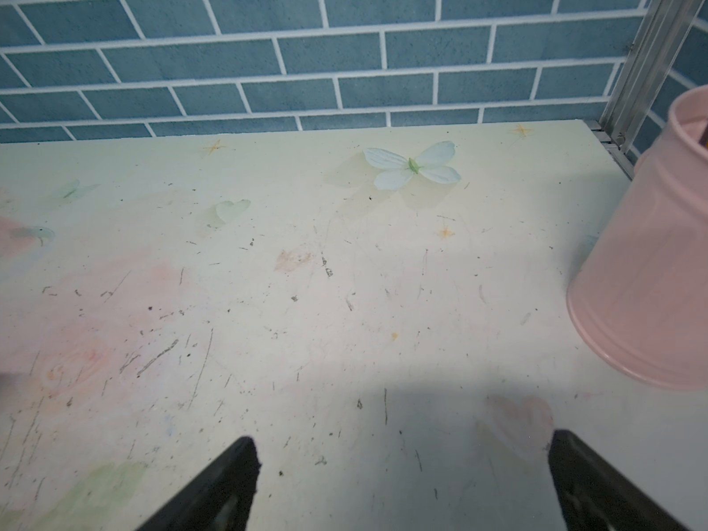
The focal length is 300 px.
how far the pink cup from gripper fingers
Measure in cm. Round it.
14
